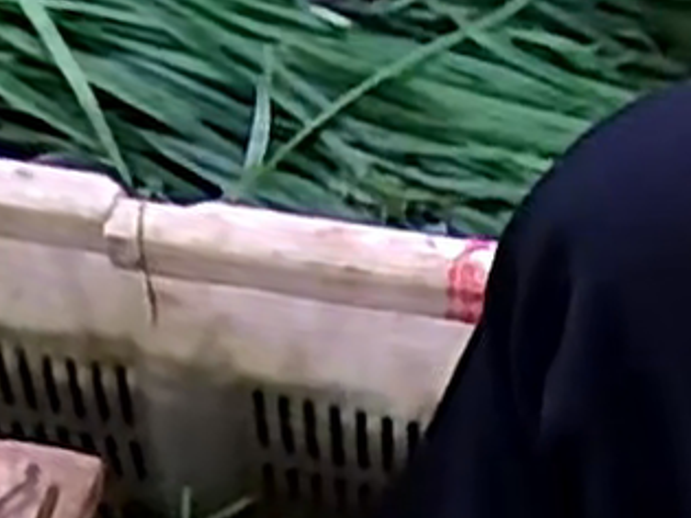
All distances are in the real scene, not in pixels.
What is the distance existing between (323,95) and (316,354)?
157 millimetres

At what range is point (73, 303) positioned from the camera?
2.149ft

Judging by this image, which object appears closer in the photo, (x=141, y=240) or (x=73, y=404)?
(x=141, y=240)

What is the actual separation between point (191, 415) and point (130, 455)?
4.9 cm

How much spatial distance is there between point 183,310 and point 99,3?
0.20 metres

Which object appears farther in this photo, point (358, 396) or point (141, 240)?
point (358, 396)

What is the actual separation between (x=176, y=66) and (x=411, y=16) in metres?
0.12

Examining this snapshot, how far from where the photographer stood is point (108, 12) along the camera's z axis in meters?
0.77

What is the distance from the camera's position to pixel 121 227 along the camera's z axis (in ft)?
1.92

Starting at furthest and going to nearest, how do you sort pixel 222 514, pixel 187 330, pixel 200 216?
pixel 222 514 → pixel 187 330 → pixel 200 216

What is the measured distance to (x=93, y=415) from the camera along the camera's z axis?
707 mm

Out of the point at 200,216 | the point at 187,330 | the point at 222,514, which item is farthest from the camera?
the point at 222,514

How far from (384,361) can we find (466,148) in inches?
5.41

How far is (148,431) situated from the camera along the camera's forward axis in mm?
703

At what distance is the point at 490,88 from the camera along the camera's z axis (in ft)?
2.50

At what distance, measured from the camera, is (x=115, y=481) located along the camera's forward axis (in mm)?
740

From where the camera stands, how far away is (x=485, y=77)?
2.515ft

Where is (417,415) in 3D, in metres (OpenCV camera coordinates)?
(0.029, 0.062, 0.651)

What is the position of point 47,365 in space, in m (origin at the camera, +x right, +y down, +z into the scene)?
(-0.124, 0.044, 0.691)

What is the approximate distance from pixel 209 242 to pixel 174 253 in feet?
0.05

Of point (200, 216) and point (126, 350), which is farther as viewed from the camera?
point (126, 350)

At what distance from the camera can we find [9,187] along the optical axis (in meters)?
0.60

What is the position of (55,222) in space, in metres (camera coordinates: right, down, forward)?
(-0.103, -0.013, 0.589)
